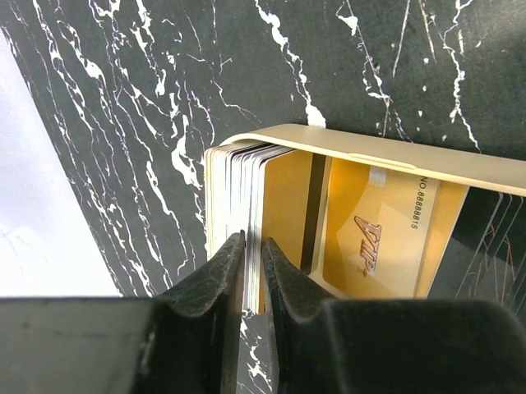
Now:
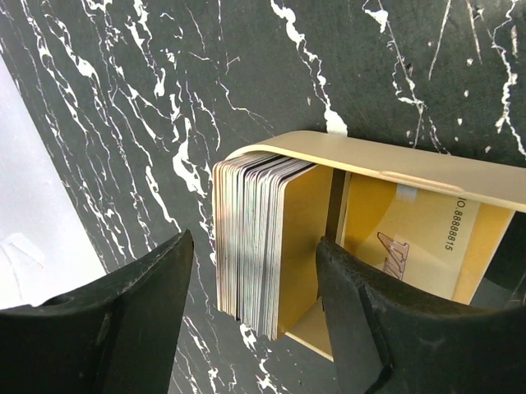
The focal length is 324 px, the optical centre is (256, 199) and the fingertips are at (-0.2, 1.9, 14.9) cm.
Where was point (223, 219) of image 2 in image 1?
[212, 200]
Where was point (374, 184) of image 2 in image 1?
[350, 170]
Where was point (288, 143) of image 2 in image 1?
[272, 132]
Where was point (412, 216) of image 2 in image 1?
[383, 199]
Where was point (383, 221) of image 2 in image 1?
[359, 205]
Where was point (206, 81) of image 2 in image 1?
[202, 81]
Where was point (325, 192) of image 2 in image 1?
[304, 174]
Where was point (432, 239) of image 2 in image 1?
[400, 219]
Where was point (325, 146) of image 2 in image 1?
[302, 135]
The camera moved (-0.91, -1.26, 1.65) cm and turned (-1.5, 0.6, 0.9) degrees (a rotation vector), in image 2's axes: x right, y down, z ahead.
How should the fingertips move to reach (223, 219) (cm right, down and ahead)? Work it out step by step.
Match in image 1: (212, 200)
Lens distortion: small
Corrected for the turn = (212, 200) rotated by (1.5, -0.6, -0.9) degrees = (208, 192)
Disparity in y = 192 − 219 = -27 px
Pixels from centre = 192 − 199 = -7 px
Depth = (focal length × move down − pixels from centre × move ahead) / disparity = (324 × (-1.26) − (-7) × 1.65) / (-27) = (-408.24 − (-11.55)) / (-27) = -396.69 / (-27) = 14.7 cm
Right of the camera = (x − centre x) × depth / focal length = (223 − 256) × 14.7 / 324 = -1.5 cm
Down from the camera = (y − centre y) × depth / focal length = (219 − 199) × 14.7 / 324 = 0.9 cm
Offset = (right, down, depth) − fingertips = (-1.5, 0.9, 14.7) − (-0.2, 1.9, 14.9) = (-1.3, -1.0, -0.2) cm
Would the fingertips close on that exact spot? maybe
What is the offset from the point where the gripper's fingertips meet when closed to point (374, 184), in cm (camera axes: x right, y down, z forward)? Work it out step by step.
Match in image 1: (350, 170)
Lens distortion: small
Corrected for the turn = (350, 170) rotated by (1.5, -0.6, -0.9) degrees = (346, 160)
Disparity in x = 346 − 374 = -28 px
Pixels from centre = 346 − 256 = 90 px
Depth = (focal length × move right − pixels from centre × move ahead) / disparity = (324 × (-0.91) − 90 × 1.65) / (-28) = (-294.84 − 148.5) / (-28) = -443.34 / (-28) = 15.8 cm
Right of the camera = (x − centre x) × depth / focal length = (374 − 256) × 15.8 / 324 = 5.8 cm
Down from the camera = (y − centre y) × depth / focal length = (184 − 199) × 15.8 / 324 = -0.7 cm
Offset = (right, down, depth) − fingertips = (5.8, -0.7, 15.8) − (-0.2, 1.9, 14.9) = (6.0, -2.6, 0.9) cm
Would the fingertips close on that exact spot? no
